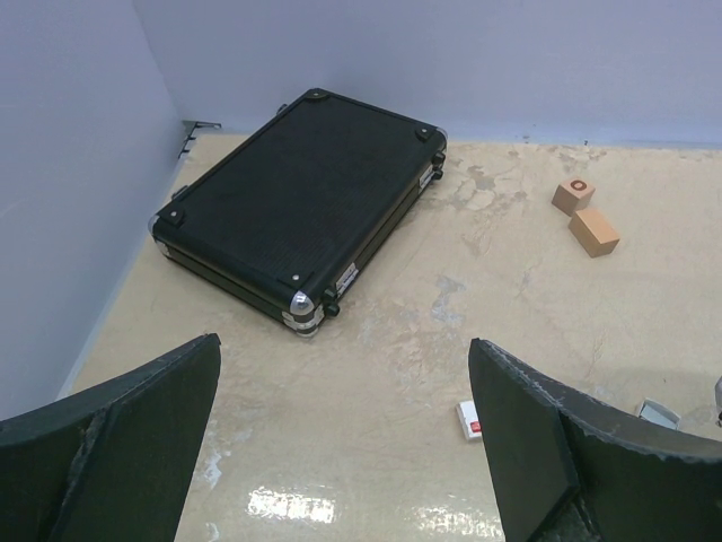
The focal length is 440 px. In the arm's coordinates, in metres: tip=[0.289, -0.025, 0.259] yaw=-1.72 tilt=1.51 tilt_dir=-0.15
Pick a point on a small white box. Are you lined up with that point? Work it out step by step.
Small white box: at (465, 412)
Spot straight below the gripper: (367, 502)
Gap right in the picture ≈ 0.083 m
Gap up in the picture ≈ 0.063 m
Picture right, in the arm's axes = (cos(yaw), sin(yaw)) = (cos(-1.72), sin(-1.72)) = (-0.149, -0.989)
Picture up, in the arm's axes = (-sin(yaw), cos(yaw)) = (0.989, -0.149)
Move = gap right * picture right + gap up * picture up = 0.083 * (-0.149, -0.989) + 0.063 * (0.989, -0.149) = (0.050, -0.091) m
Goal = tip + move = (0.289, -0.025) + (0.050, -0.091) = (0.339, -0.116) m
Distance to move = sqrt(0.050^2 + (-0.091)^2) = 0.104 m
Lined up (within 0.02 m)? 0.104 >= 0.02, so no
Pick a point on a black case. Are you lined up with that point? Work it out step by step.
Black case: at (282, 225)
Spot straight below the gripper: (367, 502)
Gap right in the picture ≈ -0.080 m
Gap up in the picture ≈ 0.236 m
Picture right, in the arm's axes = (cos(yaw), sin(yaw)) = (cos(-1.72), sin(-1.72)) = (-0.149, -0.989)
Picture up, in the arm's axes = (-sin(yaw), cos(yaw)) = (0.989, -0.149)
Move = gap right * picture right + gap up * picture up = -0.080 * (-0.149, -0.989) + 0.236 * (0.989, -0.149) = (0.245, 0.044) m
Goal = tip + move = (0.289, -0.025) + (0.245, 0.044) = (0.534, 0.019) m
Distance to move = sqrt(0.245^2 + 0.044^2) = 0.249 m
Lined up (within 0.02 m)? 0.249 >= 0.02, so no
